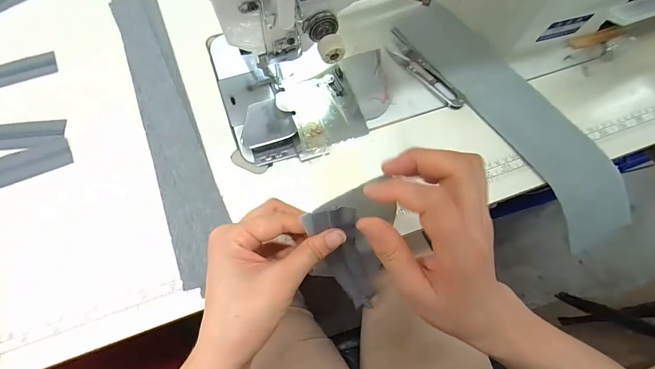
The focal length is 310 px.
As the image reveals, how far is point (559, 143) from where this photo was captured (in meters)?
0.33

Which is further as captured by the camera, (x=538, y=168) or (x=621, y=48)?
(x=621, y=48)

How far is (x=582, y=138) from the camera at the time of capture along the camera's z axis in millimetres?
328

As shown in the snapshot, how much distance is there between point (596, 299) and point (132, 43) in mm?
1399

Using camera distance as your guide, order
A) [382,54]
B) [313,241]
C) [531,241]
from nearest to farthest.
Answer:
1. [313,241]
2. [382,54]
3. [531,241]

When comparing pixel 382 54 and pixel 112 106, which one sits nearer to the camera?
pixel 382 54

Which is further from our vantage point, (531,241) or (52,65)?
(531,241)

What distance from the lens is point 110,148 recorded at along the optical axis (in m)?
0.43

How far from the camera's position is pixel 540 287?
971mm

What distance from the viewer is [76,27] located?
15.91 inches

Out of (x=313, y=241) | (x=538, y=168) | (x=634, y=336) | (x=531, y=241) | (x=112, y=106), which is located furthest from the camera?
(x=531, y=241)

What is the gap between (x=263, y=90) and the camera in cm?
36.3

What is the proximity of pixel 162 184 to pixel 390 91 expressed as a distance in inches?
10.53

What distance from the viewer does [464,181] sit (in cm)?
19.2

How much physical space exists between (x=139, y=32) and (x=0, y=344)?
0.34m

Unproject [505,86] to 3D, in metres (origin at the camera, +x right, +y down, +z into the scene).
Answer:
(0.215, -0.118, 0.375)

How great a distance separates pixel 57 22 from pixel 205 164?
29.0 cm

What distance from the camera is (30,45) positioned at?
38.5 centimetres

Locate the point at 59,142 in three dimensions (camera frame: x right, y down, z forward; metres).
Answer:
(-0.282, -0.045, 0.329)

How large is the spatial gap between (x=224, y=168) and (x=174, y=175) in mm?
49

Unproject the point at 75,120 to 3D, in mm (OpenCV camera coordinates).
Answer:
(-329, -83, 407)

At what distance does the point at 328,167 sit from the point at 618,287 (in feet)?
3.71

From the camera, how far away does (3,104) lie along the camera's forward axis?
35.3 cm
